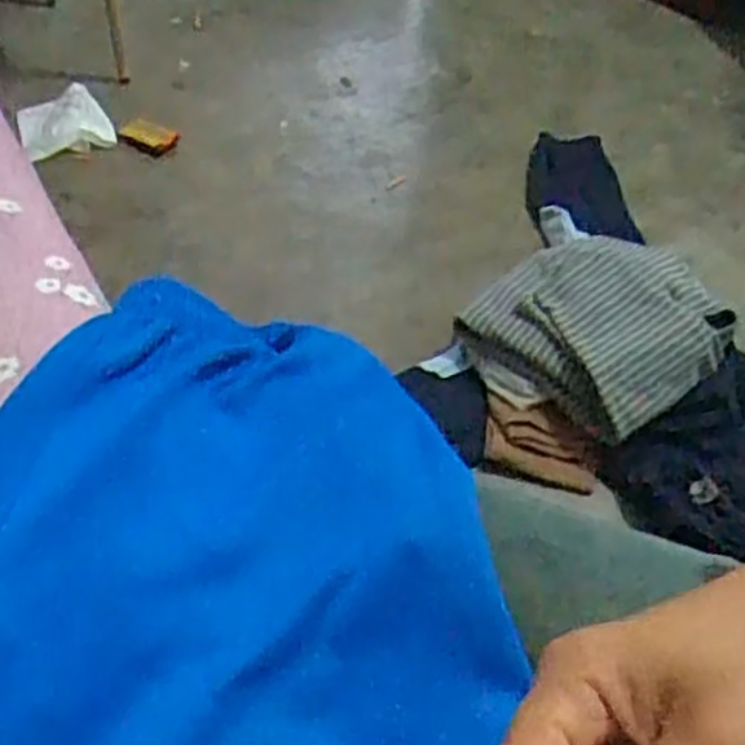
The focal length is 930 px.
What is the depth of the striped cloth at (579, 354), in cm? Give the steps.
Edges: (507, 400), (680, 258)
Physical size ≈ 29.8 cm
Size in the image = √((680 − 507)² + (400 − 258)²) = 224 px
Depth = focal length × physical size / size in the image = 930 × 29.8 / 224 = 123.7 cm
